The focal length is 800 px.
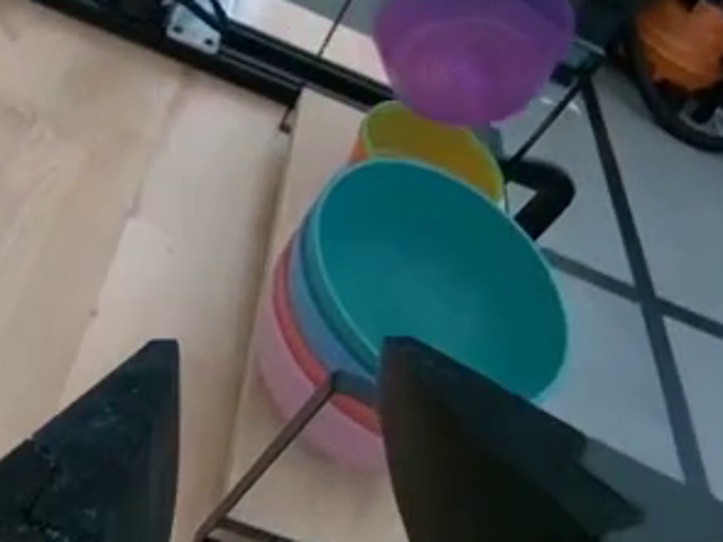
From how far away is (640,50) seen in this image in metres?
3.244

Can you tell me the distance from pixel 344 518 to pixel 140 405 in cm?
37.9

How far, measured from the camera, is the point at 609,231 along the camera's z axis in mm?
2584

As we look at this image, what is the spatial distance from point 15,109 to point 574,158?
2.428m

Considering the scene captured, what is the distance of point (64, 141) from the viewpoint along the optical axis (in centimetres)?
57.7

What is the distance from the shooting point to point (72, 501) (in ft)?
0.197

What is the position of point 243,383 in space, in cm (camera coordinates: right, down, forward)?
(-7.2, 6.8, 48.0)

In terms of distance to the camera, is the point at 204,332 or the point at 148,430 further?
the point at 204,332

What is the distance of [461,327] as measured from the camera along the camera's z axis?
475mm

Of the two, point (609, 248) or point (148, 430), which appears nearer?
point (148, 430)

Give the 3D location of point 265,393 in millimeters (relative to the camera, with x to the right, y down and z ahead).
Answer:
(-57, 72, 468)

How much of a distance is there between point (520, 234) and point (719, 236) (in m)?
2.609

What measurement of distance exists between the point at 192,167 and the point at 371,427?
314 mm

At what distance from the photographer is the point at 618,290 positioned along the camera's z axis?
240.2cm

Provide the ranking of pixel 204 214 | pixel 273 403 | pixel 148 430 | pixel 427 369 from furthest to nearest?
1. pixel 204 214
2. pixel 273 403
3. pixel 427 369
4. pixel 148 430

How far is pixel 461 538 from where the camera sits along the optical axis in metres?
0.085

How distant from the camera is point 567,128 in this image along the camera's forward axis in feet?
9.585

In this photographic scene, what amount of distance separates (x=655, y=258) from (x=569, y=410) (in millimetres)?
810

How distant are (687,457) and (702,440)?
90mm

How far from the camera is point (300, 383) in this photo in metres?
0.404

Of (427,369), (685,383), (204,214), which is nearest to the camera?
(427,369)

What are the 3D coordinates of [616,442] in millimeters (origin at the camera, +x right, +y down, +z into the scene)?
(565, 390, 1991)

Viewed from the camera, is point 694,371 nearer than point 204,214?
No
